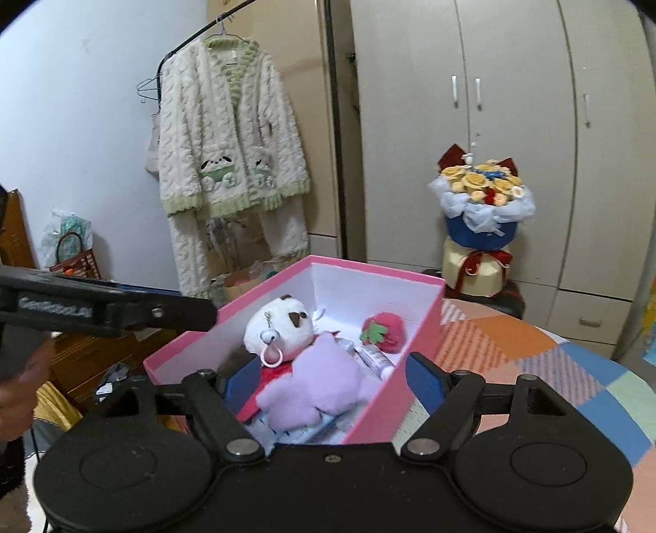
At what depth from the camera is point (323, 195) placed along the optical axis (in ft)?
3.961

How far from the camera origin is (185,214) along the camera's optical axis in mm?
877

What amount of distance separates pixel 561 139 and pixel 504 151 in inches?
7.78

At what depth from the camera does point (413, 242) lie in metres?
1.007

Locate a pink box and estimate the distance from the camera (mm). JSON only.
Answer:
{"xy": [417, 340], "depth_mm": 274}

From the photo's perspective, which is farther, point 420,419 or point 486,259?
point 486,259

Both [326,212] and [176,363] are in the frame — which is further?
[326,212]

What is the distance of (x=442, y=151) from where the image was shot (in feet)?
2.719

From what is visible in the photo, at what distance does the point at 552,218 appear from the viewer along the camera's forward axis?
747mm

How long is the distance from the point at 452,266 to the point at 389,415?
2.037 feet

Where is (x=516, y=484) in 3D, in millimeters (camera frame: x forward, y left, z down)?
(39, -33, 35)

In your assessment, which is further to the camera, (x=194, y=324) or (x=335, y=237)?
(x=335, y=237)

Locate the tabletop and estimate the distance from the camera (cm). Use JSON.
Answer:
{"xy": [533, 352], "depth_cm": 38.1}

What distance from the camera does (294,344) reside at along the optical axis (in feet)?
1.119

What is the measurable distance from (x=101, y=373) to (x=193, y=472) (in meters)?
1.238

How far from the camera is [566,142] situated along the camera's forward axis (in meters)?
0.623

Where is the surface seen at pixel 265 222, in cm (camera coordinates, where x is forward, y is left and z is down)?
(121.7, 27.0, -27.4)

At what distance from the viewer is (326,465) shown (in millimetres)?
52

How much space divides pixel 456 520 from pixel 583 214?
103.4 cm
